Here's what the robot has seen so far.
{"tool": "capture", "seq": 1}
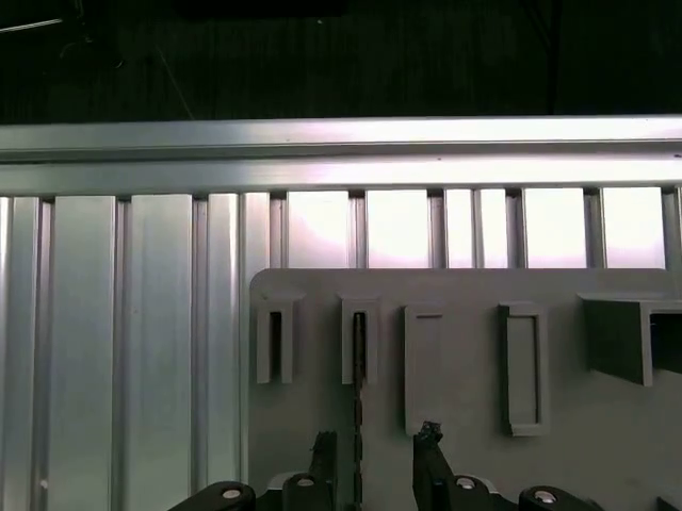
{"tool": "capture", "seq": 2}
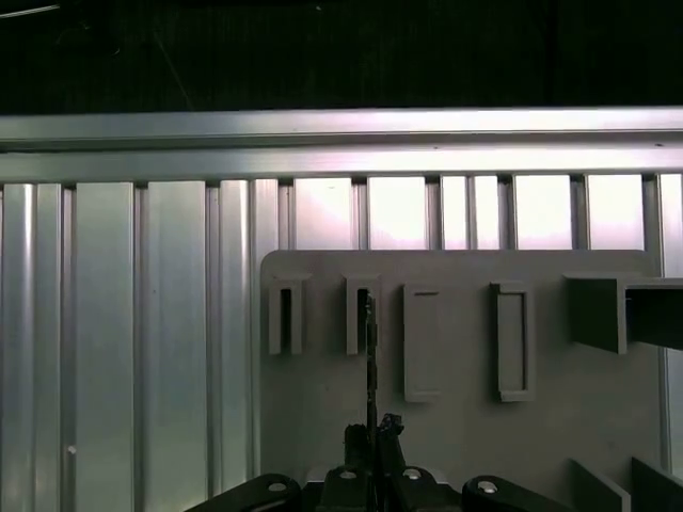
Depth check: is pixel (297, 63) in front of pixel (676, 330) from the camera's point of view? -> nope
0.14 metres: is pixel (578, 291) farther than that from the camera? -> yep
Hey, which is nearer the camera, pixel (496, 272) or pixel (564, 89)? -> pixel (496, 272)
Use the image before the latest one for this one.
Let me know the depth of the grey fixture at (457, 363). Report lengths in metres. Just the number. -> 0.202
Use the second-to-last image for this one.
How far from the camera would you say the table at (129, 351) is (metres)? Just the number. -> 0.208
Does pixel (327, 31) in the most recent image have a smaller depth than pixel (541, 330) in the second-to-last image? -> nope
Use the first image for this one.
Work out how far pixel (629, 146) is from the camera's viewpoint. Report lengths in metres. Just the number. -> 0.214
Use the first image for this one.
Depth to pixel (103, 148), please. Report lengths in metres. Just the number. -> 0.212
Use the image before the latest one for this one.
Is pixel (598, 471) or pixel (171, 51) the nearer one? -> pixel (598, 471)
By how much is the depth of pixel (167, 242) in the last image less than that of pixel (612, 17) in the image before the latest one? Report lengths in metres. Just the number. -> 0.820
